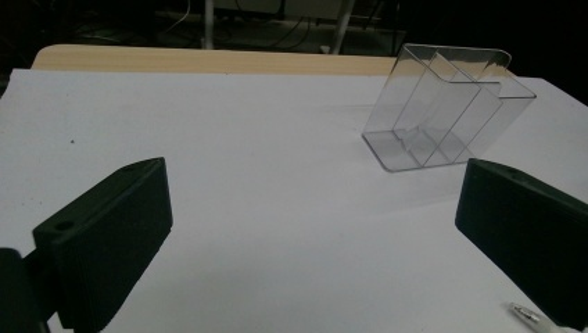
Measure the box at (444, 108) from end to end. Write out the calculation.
Real span ≈ 13.9 cm
Opposite edges: (373, 108), (524, 108)
Span in pixels = 524 - 373 = 151 px
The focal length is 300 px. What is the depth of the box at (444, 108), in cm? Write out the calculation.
Depth = focal length × real span / span in pixels = 300 × 13.9 / 151 = 27.6 cm
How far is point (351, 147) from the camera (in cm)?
31.4
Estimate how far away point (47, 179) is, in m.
0.215
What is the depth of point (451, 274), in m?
0.233
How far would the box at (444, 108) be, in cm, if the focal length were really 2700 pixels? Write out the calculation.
Depth = focal length × real span / span in pixels = 2700 × 13.9 / 151 = 248.5 cm
